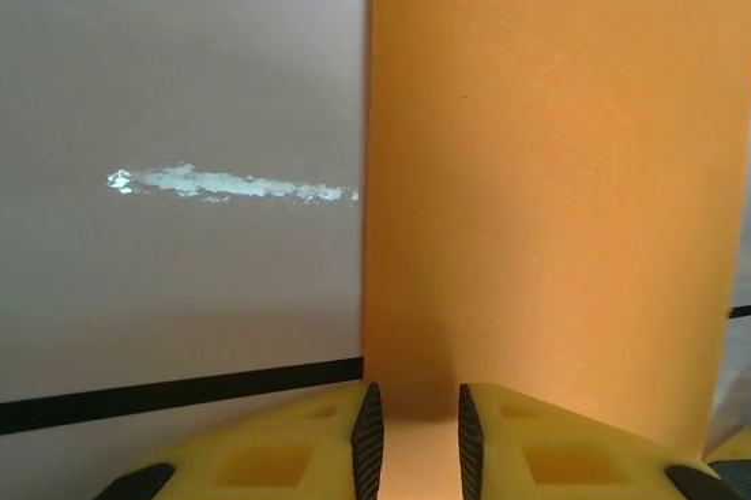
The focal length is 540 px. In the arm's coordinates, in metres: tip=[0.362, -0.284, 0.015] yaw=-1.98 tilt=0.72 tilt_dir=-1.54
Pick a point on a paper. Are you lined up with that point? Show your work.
Paper: at (563, 153)
Spot straight below the gripper: (401, 395)
Gap right in the picture: about 0.042 m
Gap up in the picture: about 0.041 m
Picture right, in the arm's axes = (cos(yaw), sin(yaw)) = (cos(-1.98), sin(-1.98)) = (-0.398, -0.917)
Picture up, in the arm's axes = (-sin(yaw), cos(yaw)) = (0.917, -0.398)
Move = gap right * picture right + gap up * picture up = 0.042 * (-0.398, -0.917) + 0.041 * (0.917, -0.398) = (0.021, -0.055) m
New position = tip + move = (0.362, -0.284) + (0.021, -0.055) = (0.383, -0.339) m
Distance to move = sqrt(0.021^2 + (-0.055)^2) = 0.059 m
Lined up (within 0.02 m)? 0.059 >= 0.02, so no
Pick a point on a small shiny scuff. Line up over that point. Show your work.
Small shiny scuff: at (236, 183)
Spot straight below the gripper: (401, 395)
Gap right in the picture: about -0.027 m
Gap up in the picture: about 0.040 m
Picture right, in the arm's axes = (cos(yaw), sin(yaw)) = (cos(-1.98), sin(-1.98)) = (-0.398, -0.917)
Picture up, in the arm's axes = (-sin(yaw), cos(yaw)) = (0.917, -0.398)
Move = gap right * picture right + gap up * picture up = -0.027 * (-0.398, -0.917) + 0.040 * (0.917, -0.398) = (0.047, 0.009) m
New position = tip + move = (0.362, -0.284) + (0.047, 0.009) = (0.409, -0.275) m
Distance to move = sqrt(0.047^2 + 0.009^2) = 0.048 m
Lined up already (within 0.02 m)? 0.048 >= 0.02, so no
